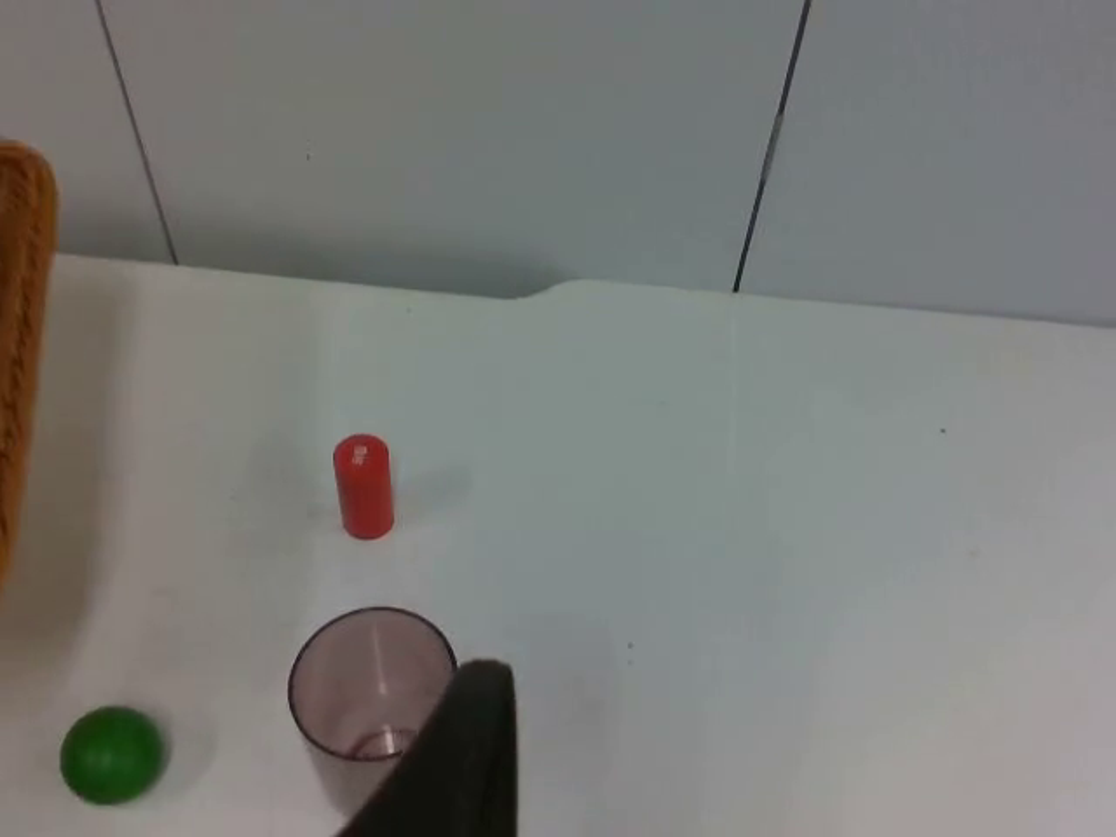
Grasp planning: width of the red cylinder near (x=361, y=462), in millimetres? About 26 mm
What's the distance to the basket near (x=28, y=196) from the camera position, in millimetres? About 521 mm
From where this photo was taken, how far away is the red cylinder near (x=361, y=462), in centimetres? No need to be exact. About 55 cm
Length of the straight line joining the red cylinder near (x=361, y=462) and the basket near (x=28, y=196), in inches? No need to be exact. About 8 in
